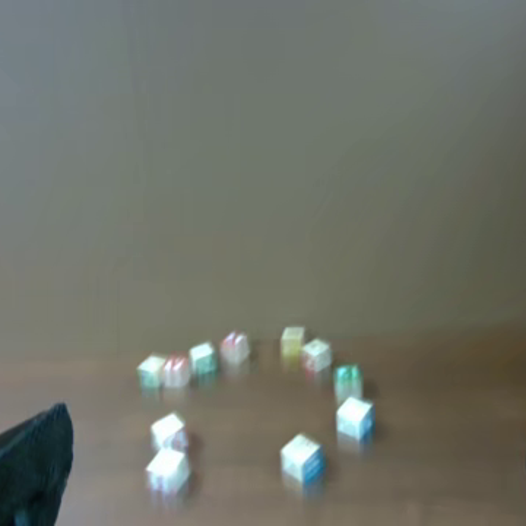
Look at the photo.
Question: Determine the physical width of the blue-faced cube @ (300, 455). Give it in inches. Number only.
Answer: 1.7

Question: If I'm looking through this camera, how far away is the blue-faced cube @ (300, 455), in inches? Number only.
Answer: 18.7

